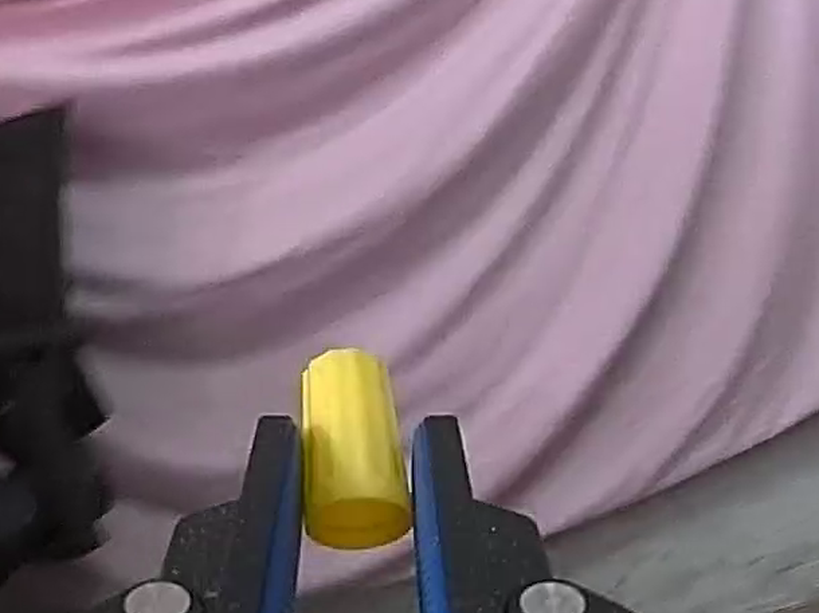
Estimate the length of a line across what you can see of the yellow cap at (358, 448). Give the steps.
Actual size ≈ 1.4 cm
Opposite edges: (304, 450), (400, 448)
Size in pixels = √((400 − 304)² + (450 − 448)²) = 96 px
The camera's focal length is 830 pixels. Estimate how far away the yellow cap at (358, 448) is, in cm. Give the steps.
Depth = focal length × actual size / size in pixels = 830 × 1.4 / 96 = 12.1 cm
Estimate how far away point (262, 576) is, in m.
0.086
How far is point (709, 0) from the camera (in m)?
1.035
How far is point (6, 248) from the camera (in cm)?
104.0
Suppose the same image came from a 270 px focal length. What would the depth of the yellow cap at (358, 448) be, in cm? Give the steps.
Depth = focal length × actual size / size in pixels = 270 × 1.4 / 96 = 3.9 cm
